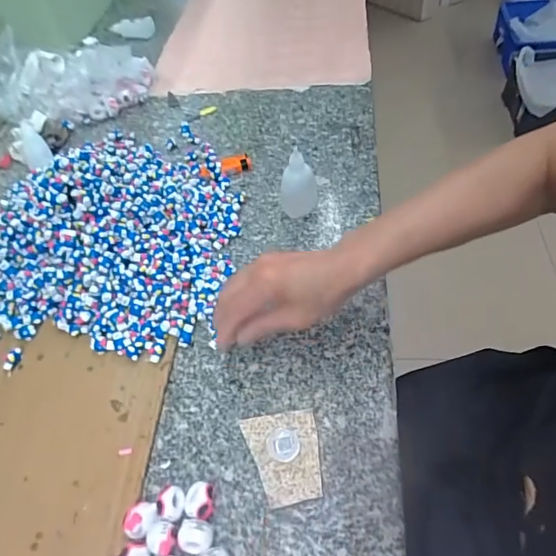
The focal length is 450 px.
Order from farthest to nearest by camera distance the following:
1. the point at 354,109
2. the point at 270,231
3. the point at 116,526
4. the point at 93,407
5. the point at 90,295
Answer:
the point at 354,109 > the point at 270,231 > the point at 90,295 > the point at 93,407 > the point at 116,526

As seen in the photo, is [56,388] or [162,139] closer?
[56,388]

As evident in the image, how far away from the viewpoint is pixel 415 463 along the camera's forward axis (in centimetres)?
45.9

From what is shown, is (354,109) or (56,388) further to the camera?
(354,109)

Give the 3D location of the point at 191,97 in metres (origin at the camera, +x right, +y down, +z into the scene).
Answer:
(-0.140, -0.292, 0.729)

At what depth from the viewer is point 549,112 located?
149.2 cm

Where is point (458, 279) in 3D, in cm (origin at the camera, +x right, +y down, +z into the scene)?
(24.8, 0.2, 62.0)

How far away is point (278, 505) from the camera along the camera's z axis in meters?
0.347

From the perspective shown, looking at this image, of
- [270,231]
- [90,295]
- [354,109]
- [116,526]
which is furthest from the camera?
[354,109]

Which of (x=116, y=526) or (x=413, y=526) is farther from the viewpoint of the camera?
(x=413, y=526)

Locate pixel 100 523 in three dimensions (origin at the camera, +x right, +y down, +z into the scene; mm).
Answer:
(-138, 191, 351)

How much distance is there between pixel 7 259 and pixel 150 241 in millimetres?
156

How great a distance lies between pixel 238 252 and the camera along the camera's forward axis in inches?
20.28

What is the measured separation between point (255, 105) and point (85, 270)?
1.235ft

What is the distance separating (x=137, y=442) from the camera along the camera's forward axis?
386 mm

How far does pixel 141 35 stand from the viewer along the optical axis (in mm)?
896

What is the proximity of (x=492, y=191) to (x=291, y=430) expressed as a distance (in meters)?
0.260

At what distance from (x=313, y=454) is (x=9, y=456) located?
265 millimetres

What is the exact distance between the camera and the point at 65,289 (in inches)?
18.64

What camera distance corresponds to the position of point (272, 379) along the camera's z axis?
0.417m

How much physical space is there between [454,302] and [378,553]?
0.384 m

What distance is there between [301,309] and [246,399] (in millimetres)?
103

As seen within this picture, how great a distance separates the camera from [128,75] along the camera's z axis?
73.7cm
